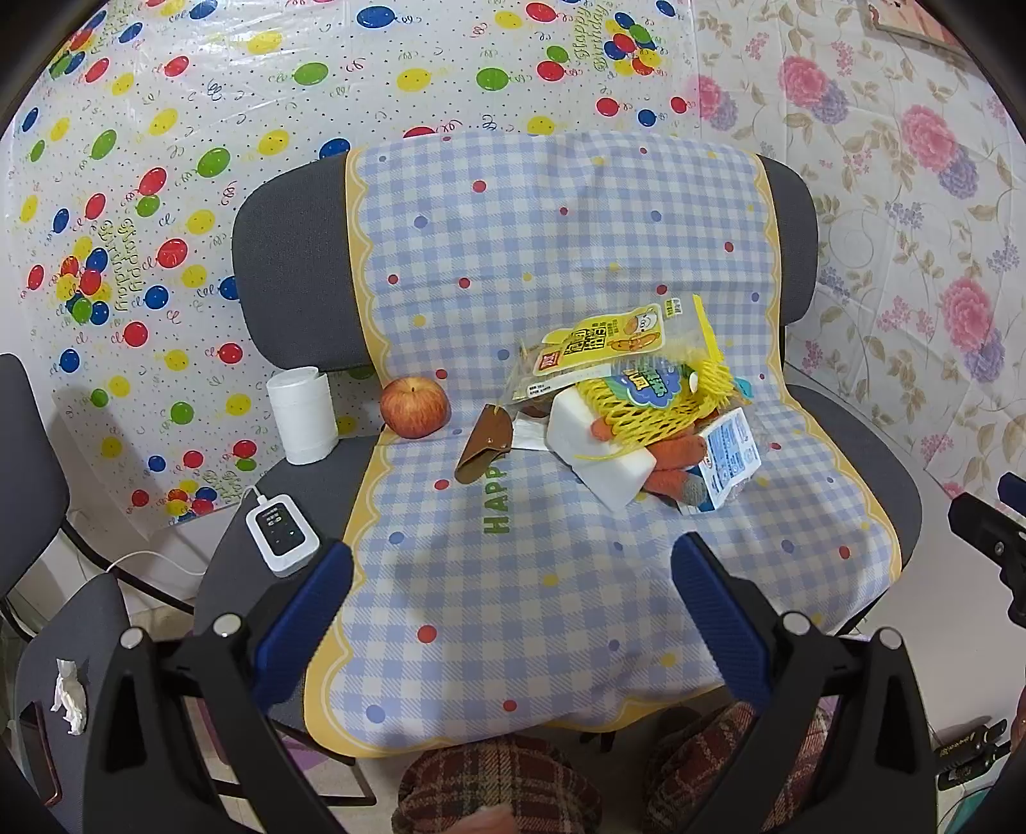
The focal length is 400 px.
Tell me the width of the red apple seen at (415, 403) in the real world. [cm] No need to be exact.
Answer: About 8 cm
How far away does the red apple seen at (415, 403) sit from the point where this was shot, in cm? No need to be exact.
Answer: About 45 cm
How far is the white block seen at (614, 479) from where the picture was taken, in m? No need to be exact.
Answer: About 0.33 m
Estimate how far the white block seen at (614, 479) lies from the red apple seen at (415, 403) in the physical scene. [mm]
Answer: About 247 mm
